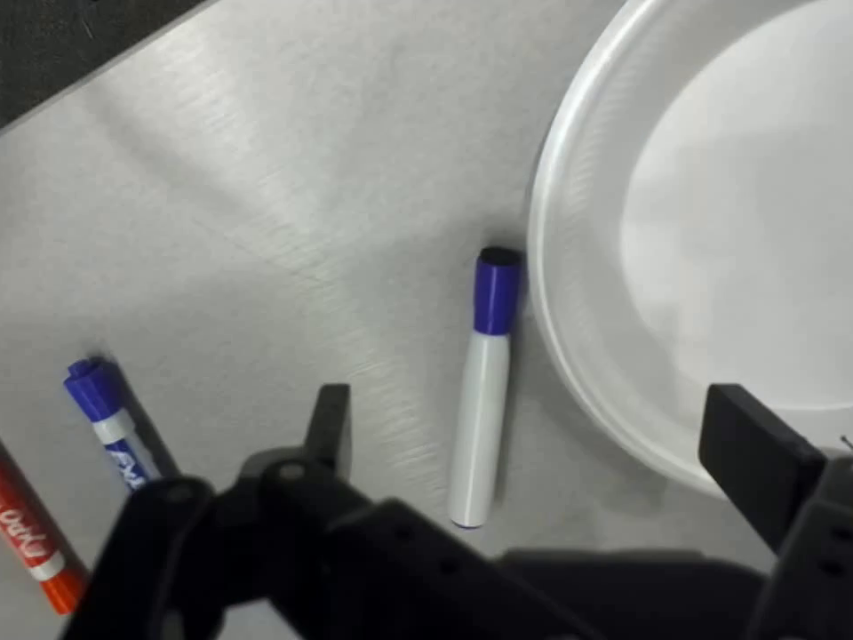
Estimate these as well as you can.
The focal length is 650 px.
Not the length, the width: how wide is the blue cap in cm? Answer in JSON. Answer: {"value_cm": 1.7}
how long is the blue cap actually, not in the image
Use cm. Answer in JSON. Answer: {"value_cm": 3.4}
